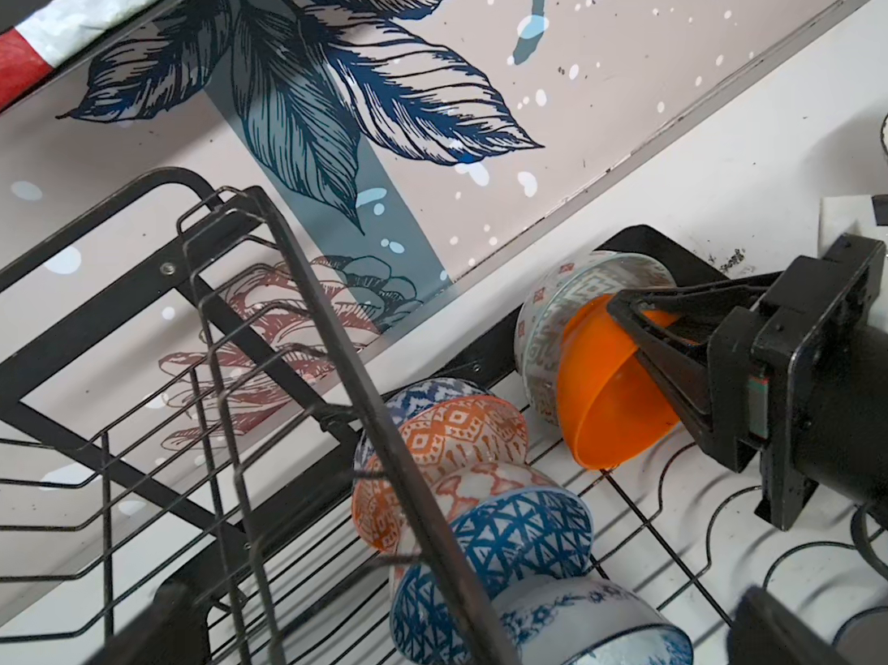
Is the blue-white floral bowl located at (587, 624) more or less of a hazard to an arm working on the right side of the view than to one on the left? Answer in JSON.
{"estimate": "more"}
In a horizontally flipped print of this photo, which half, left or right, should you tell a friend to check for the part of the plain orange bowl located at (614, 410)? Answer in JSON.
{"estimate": "left"}
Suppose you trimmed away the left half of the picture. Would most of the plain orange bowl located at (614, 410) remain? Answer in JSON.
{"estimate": "yes"}
